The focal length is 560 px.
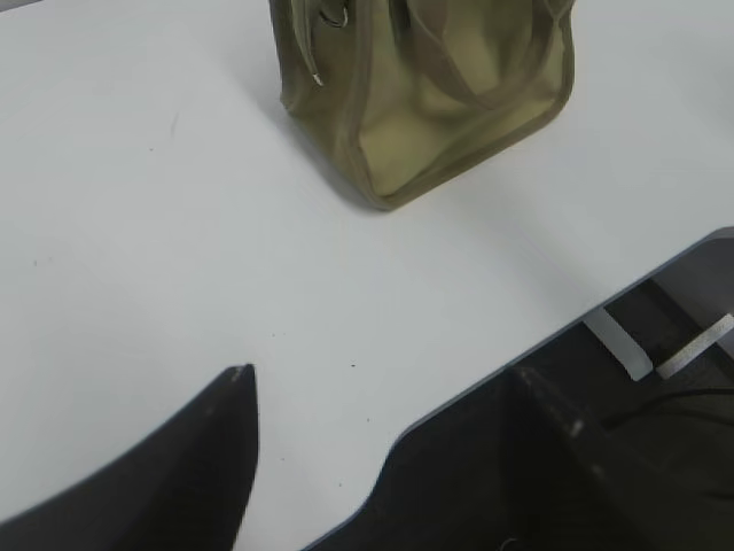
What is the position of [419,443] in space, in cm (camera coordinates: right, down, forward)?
(3.4, 12.0, 36.4)

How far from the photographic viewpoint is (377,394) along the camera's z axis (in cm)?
35.3

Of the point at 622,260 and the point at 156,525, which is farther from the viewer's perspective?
the point at 622,260

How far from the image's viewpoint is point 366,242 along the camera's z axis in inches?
16.46

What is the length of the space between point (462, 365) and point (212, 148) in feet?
0.877

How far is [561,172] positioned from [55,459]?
1.340 feet

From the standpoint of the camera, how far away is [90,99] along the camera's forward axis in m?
0.494

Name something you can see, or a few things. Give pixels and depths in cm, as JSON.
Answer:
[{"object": "bag", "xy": [459, 103], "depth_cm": 42.2}]

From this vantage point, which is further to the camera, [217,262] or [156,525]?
[217,262]

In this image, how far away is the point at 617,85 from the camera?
1.728 feet

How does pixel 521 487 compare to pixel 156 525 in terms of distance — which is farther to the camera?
pixel 521 487

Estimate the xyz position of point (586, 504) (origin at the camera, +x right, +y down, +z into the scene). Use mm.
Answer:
(30, 33, 77)

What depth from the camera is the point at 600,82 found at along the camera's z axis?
20.83 inches

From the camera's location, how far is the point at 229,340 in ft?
1.215

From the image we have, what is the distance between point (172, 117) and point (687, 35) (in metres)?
0.509

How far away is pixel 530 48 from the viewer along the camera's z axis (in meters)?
0.413

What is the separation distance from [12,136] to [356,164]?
293mm

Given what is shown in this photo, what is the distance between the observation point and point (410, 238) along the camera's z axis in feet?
1.385
